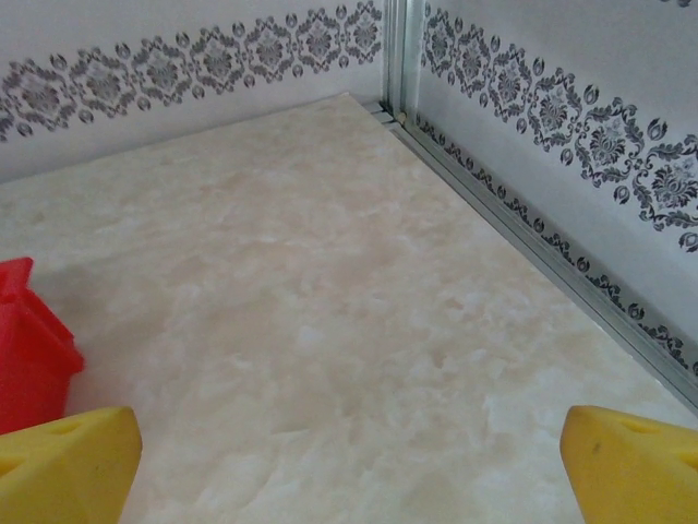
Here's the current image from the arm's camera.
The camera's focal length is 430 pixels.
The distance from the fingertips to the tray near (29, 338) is 9 in.
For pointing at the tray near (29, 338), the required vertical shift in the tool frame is down.
